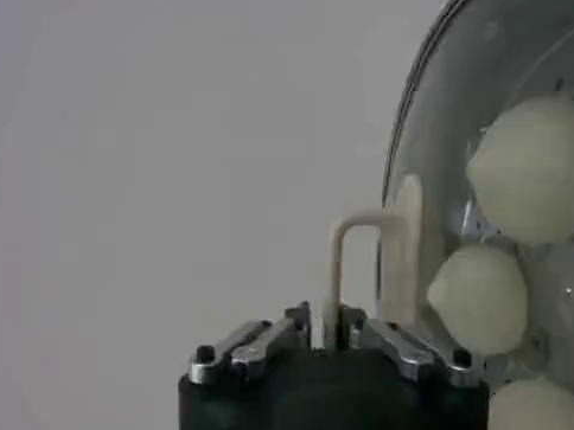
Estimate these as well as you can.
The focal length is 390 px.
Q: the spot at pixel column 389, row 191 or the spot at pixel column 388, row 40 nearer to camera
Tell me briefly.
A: The spot at pixel column 389, row 191 is nearer.
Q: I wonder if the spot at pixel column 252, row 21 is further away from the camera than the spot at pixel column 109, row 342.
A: no
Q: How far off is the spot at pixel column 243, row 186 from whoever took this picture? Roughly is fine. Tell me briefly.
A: Depth: 469 mm.
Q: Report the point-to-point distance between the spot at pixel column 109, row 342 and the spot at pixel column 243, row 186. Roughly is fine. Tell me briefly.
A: Roughly 269 mm in a straight line.
